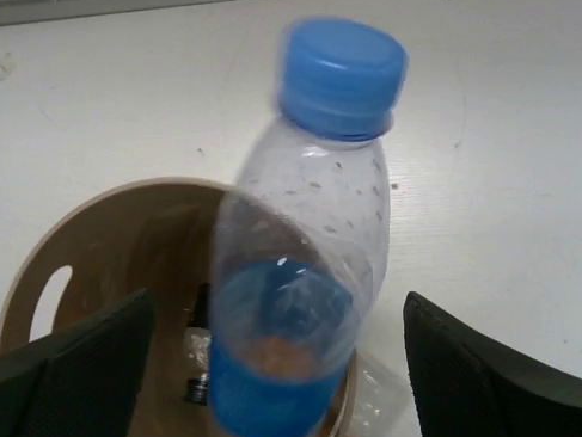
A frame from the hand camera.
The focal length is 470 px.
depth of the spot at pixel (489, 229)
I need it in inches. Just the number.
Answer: 17.8
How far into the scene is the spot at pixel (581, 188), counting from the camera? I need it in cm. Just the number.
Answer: 44.6
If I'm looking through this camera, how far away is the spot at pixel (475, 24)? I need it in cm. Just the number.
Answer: 48.8
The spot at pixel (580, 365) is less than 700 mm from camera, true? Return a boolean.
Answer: true
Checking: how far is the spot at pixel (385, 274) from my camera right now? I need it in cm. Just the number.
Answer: 46.1
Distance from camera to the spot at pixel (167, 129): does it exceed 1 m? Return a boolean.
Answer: false
